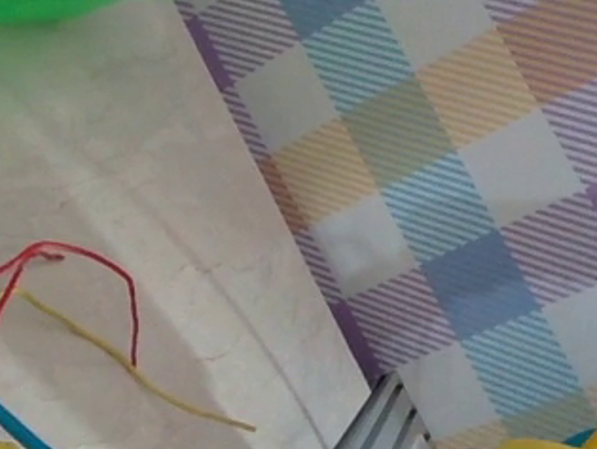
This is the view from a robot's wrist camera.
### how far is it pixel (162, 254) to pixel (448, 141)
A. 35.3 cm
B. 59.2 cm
A

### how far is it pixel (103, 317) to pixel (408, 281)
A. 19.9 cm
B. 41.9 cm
B

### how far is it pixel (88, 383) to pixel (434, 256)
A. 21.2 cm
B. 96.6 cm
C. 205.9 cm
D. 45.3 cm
D

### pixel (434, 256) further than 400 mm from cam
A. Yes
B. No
A

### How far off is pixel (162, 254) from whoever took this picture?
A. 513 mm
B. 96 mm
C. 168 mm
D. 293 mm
A

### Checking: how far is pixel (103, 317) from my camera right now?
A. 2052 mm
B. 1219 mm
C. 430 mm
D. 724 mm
C

